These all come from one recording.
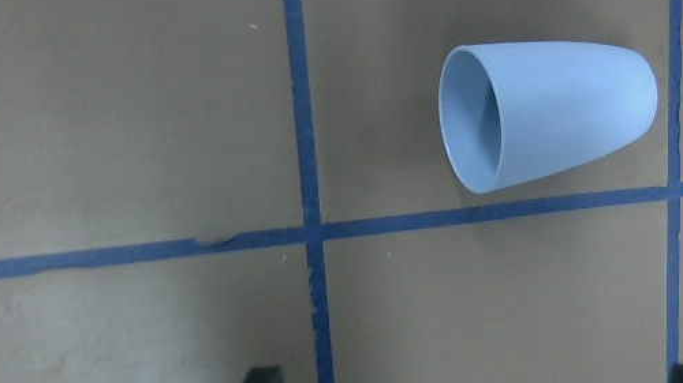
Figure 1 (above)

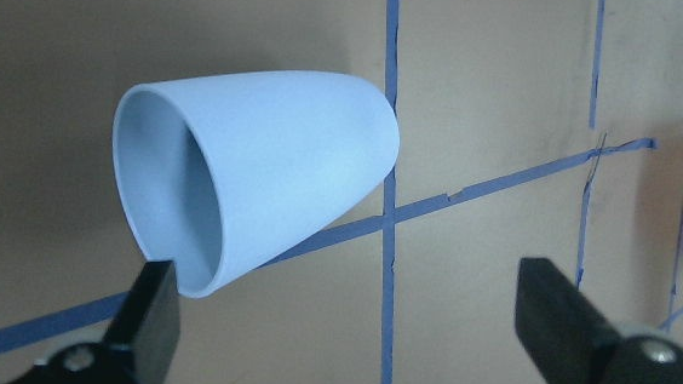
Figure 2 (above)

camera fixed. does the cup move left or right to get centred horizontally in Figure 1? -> left
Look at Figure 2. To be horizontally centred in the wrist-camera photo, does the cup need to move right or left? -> right
